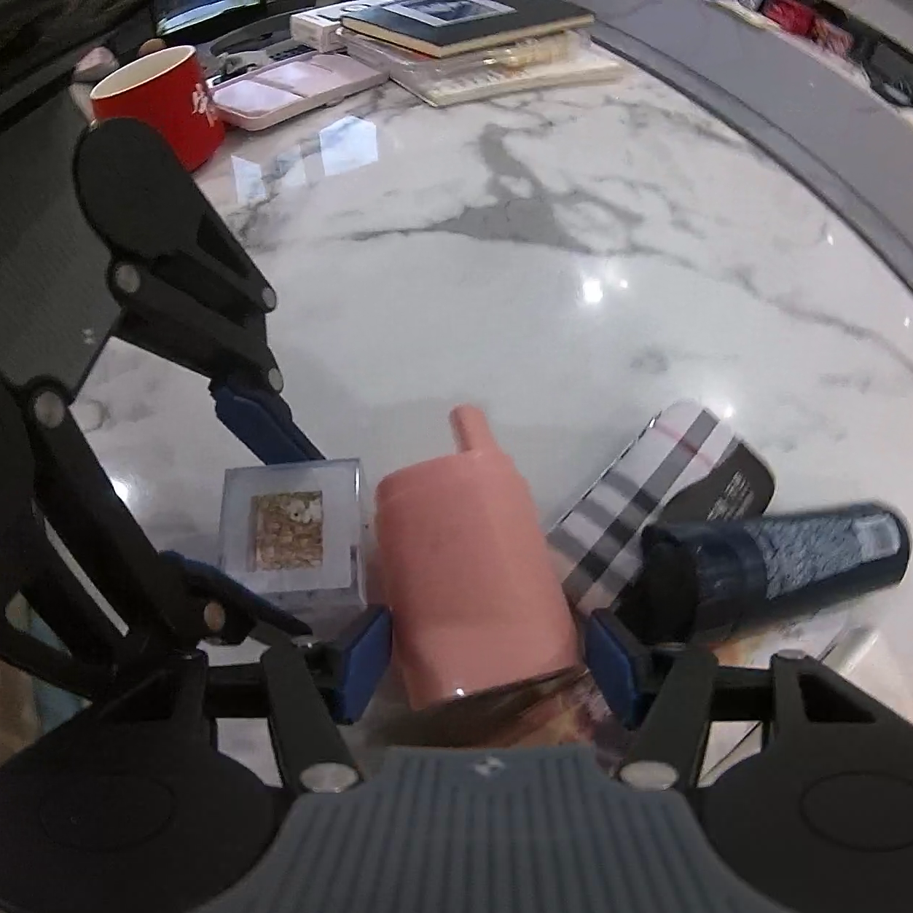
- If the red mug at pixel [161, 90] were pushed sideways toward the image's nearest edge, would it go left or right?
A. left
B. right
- A. left
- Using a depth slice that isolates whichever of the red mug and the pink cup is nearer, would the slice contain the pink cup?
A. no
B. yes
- B. yes
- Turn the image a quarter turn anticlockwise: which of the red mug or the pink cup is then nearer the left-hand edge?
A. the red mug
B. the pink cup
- A. the red mug
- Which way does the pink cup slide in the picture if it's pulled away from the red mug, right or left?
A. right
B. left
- A. right
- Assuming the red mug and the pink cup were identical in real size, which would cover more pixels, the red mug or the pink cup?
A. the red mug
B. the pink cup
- B. the pink cup
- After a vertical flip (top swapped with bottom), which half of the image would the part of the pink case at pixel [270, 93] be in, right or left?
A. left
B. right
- A. left
